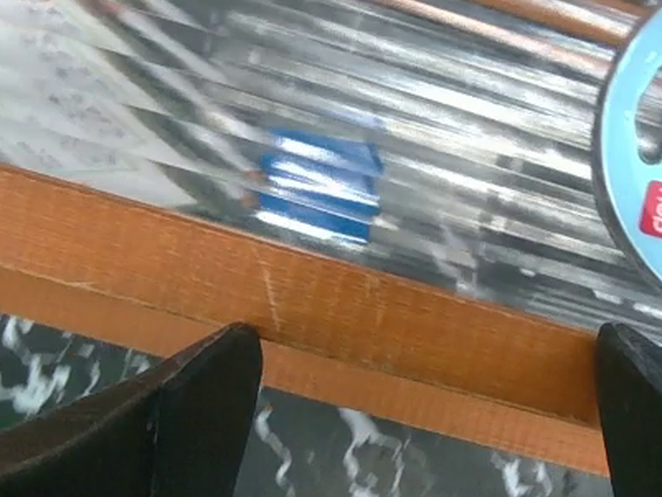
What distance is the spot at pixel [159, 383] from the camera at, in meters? The depth is 0.111 m.
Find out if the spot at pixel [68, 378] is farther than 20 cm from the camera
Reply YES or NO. YES
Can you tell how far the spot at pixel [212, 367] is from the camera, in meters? Depth: 0.125 m.
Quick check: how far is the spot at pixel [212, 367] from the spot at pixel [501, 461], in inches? Around 8.5 in.
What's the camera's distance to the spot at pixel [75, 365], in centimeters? Somewhere near 32.2 cm.
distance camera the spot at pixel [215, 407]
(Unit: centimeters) I'd say 12.6 cm.
